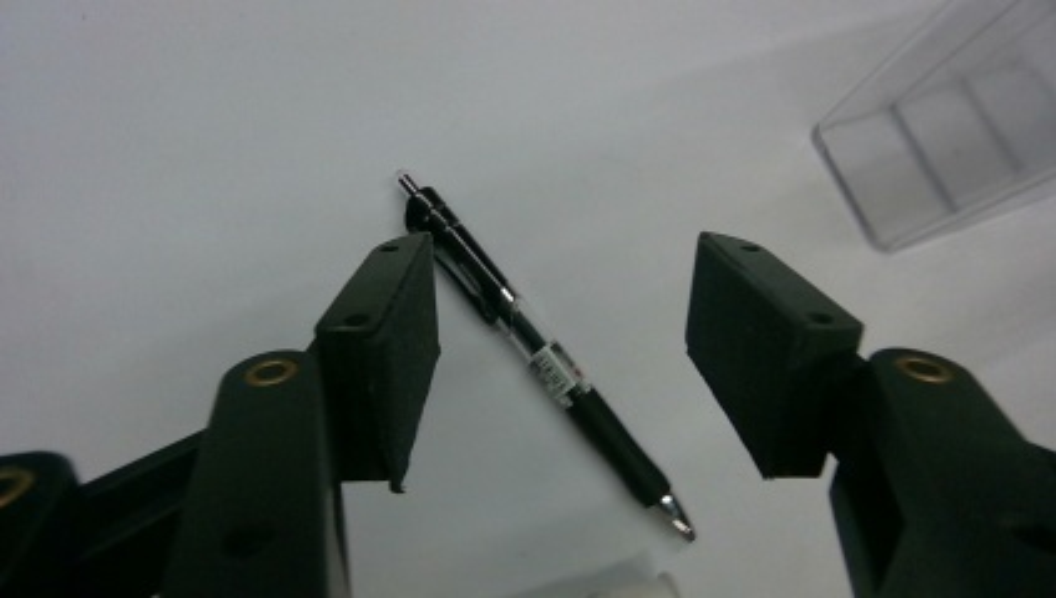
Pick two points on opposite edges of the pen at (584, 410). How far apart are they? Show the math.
Physical size ≈ 15.0 cm
Edges: (399, 182), (690, 540)
Size in the image = √((690 - 399)² + (540 - 182)²) = 461 px
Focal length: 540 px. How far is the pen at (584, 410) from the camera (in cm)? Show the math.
Depth = focal length · physical size / size in the image = 540 · 15.0 / 461 = 17.6 cm
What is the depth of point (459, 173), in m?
0.20
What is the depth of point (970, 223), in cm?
21.0
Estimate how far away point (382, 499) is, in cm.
16.0
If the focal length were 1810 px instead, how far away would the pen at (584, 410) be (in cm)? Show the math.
Depth = focal length · physical size / size in the image = 1810 · 15.0 / 461 = 58.9 cm
